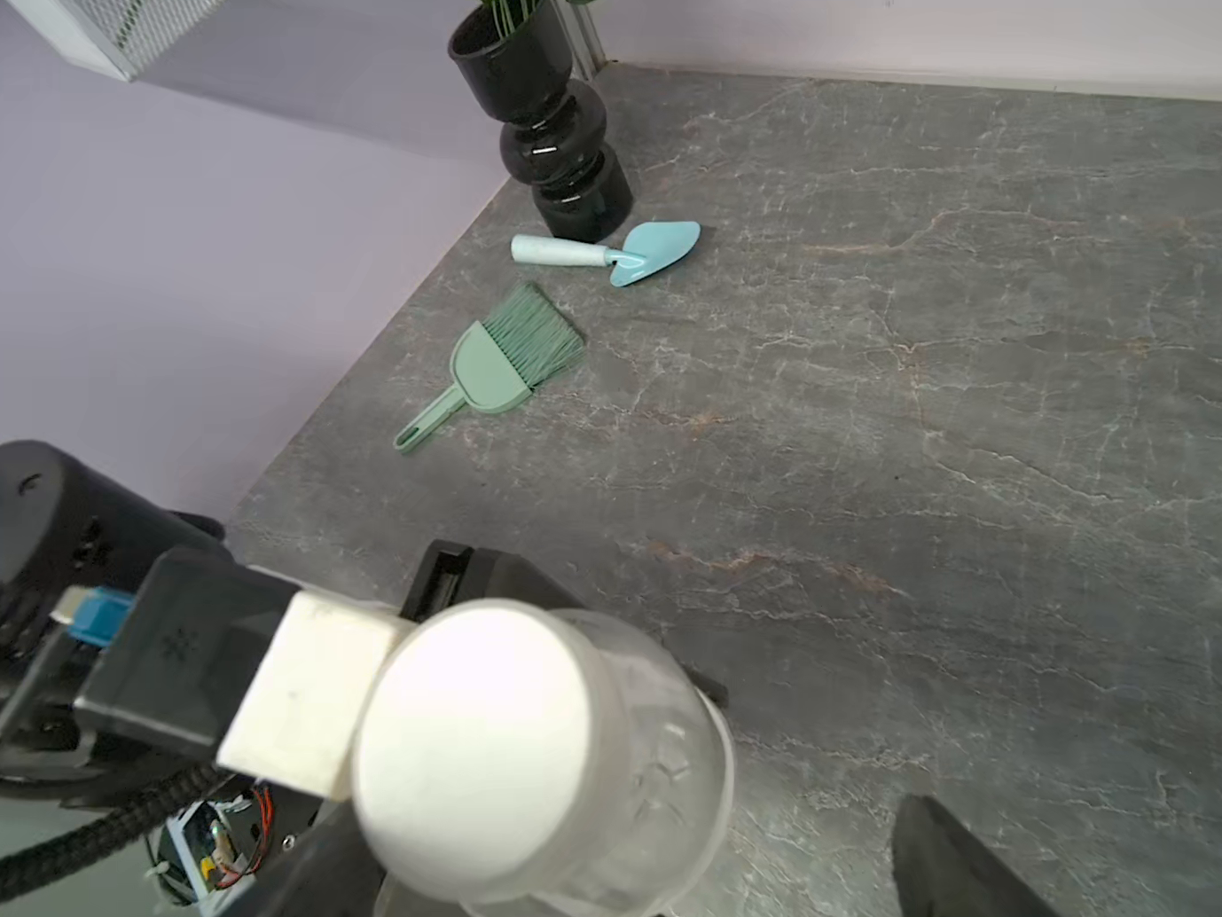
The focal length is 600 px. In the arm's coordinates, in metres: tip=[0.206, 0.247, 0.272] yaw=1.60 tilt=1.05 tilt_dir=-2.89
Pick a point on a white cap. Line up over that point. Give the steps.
White cap: pixel (477, 745)
Where the gripper would land: (701, 849)
Error right in the picture: about -0.018 m
Error up in the picture: about 0.010 m
Picture right, in the arm's axes = (cos(yaw), sin(yaw)) = (cos(1.60), sin(1.60)) = (-0.029, 1.000)
Picture up, in the arm's axes = (-sin(yaw), cos(yaw)) = (-1.000, -0.029)
Move = error right * picture right + error up * picture up = -0.018 * (-0.029, 1.000) + 0.010 * (-1.000, -0.029) = (-0.009, -0.018) m
Goal = tip + move = (0.206, 0.247) + (-0.009, -0.018) = (0.197, 0.229) m
Distance to move = sqrt((-0.009)^2 + (-0.018)^2) = 0.02012 m
Lined up already (within 0.02 m)? 0.02012 >= 0.02, so no
